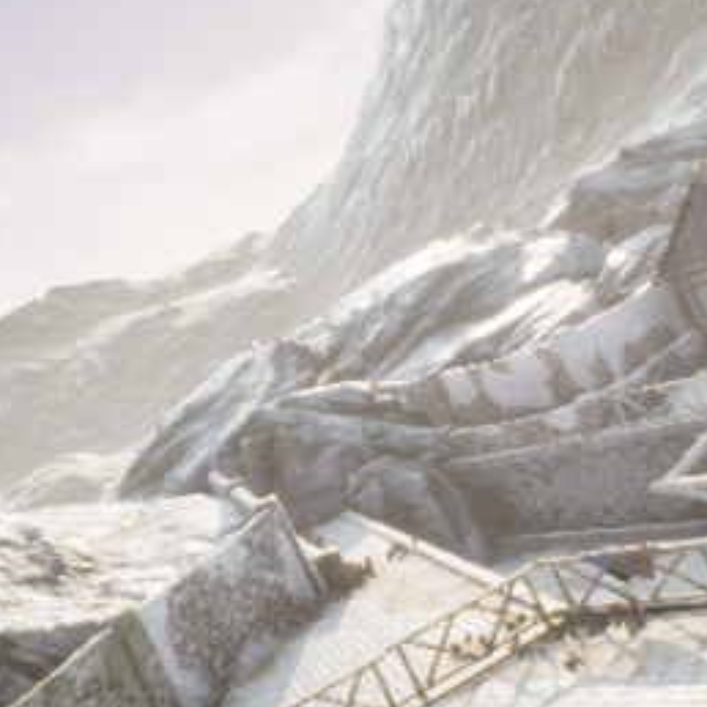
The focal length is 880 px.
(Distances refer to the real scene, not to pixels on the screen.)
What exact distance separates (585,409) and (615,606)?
476 inches

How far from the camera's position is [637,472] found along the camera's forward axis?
2879cm

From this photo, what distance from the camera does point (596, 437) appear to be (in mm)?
29260

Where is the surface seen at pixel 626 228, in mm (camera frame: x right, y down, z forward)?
(14085, -6804, 49669)

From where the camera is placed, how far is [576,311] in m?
35.3

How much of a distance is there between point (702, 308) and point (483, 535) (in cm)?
1075

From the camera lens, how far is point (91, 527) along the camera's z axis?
115 feet

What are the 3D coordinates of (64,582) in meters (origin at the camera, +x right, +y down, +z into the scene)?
(-9.25, 7.24, 27.14)

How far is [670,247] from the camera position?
3108 cm

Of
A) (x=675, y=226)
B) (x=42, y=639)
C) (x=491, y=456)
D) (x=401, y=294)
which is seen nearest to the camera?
(x=42, y=639)

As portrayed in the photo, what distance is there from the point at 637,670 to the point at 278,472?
20986mm

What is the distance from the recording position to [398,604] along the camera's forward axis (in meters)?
23.1

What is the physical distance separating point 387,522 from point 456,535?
7.93 ft

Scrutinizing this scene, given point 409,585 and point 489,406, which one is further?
point 489,406

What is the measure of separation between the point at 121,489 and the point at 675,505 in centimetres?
2809

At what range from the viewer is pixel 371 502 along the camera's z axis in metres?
32.7

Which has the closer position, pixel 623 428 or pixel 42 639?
pixel 42 639

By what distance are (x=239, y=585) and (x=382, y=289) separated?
27.8 meters

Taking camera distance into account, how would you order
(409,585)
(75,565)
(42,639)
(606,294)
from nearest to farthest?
(42,639) < (409,585) < (75,565) < (606,294)

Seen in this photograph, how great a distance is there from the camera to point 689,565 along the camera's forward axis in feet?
86.3

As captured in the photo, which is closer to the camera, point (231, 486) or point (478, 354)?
point (231, 486)

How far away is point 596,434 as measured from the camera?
1155 inches

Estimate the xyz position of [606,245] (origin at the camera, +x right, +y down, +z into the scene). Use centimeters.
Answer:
(1235, -560, 4685)
